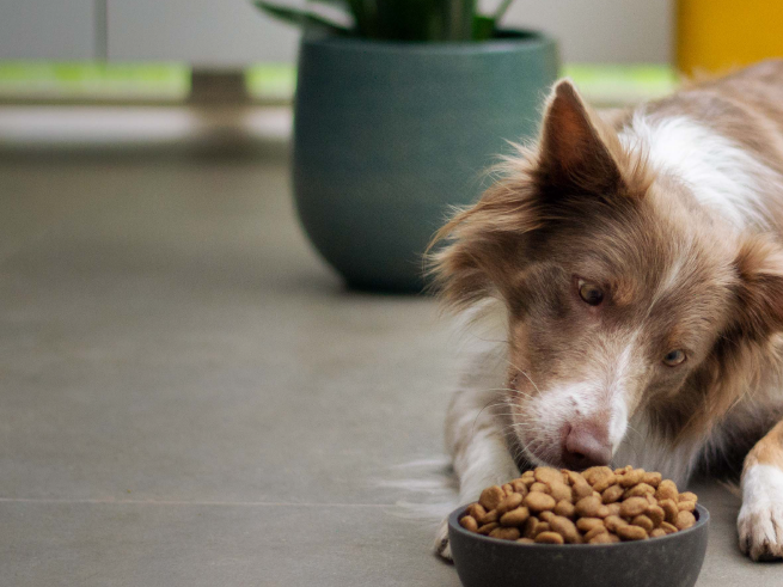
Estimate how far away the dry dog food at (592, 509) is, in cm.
152.7
